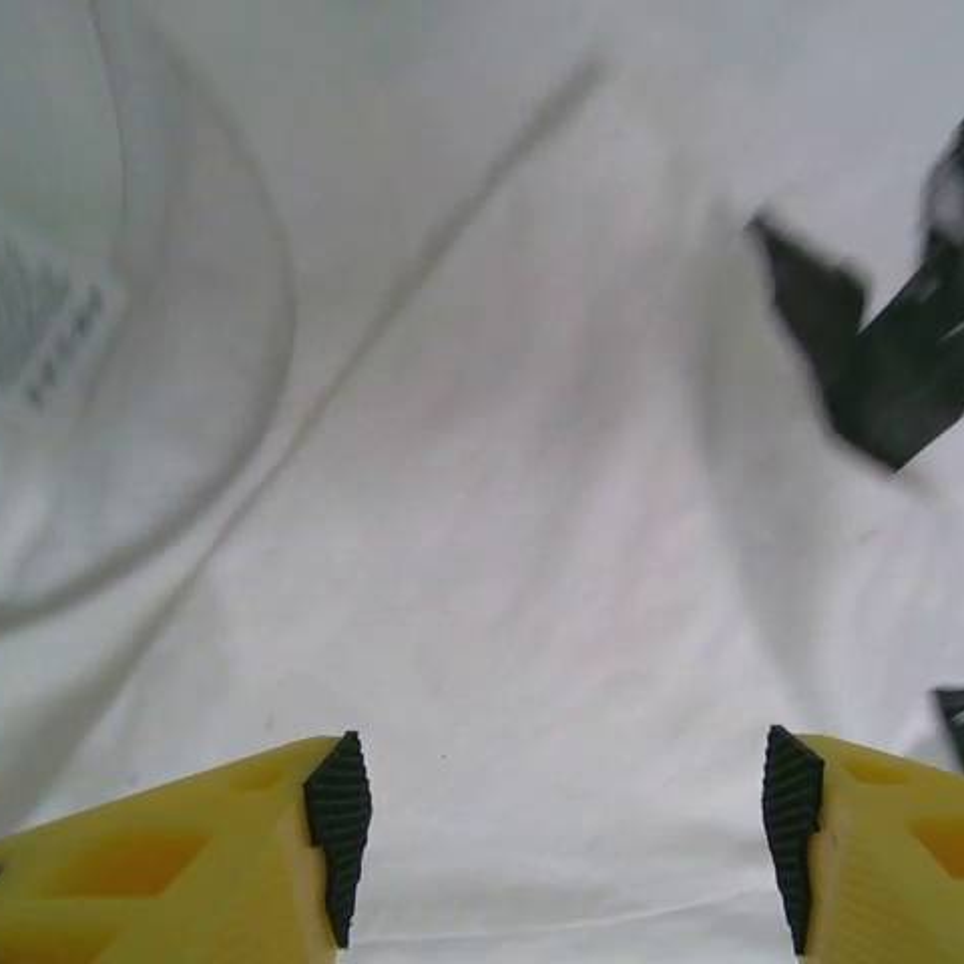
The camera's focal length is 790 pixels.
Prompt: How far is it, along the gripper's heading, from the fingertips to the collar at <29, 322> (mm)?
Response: 74

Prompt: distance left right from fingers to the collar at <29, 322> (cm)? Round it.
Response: left: 10

